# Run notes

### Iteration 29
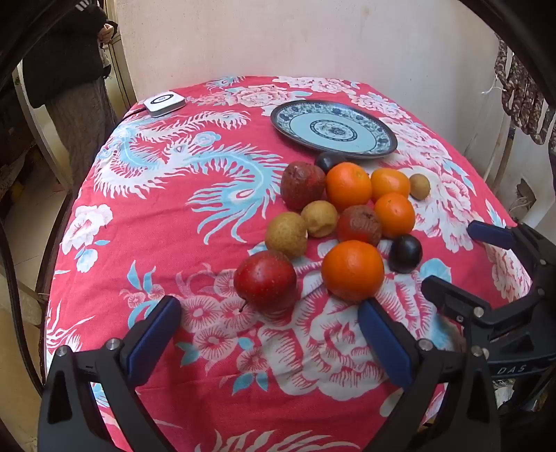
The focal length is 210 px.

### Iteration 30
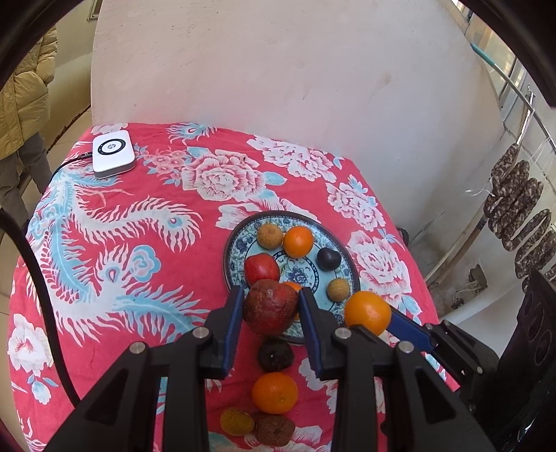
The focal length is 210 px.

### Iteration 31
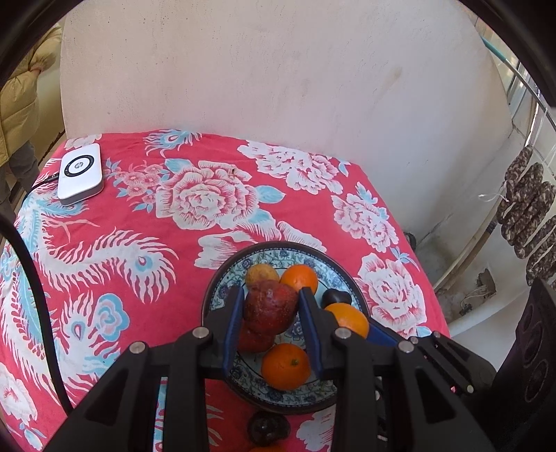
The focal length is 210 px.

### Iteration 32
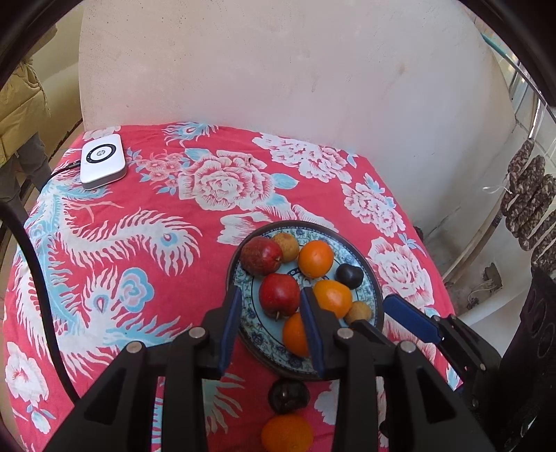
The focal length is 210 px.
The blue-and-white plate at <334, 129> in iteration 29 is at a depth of twenty-two centimetres.
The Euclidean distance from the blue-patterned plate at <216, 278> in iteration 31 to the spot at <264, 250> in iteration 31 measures five centimetres.
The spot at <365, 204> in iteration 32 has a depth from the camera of thirty centimetres.
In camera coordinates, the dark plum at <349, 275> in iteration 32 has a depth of eighteen centimetres.
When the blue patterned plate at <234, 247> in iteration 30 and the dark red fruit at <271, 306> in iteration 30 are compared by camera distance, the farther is the blue patterned plate.
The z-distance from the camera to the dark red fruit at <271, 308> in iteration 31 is eleven centimetres.
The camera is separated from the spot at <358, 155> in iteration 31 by thirty-nine centimetres.
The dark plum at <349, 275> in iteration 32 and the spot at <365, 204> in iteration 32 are seventeen centimetres apart.
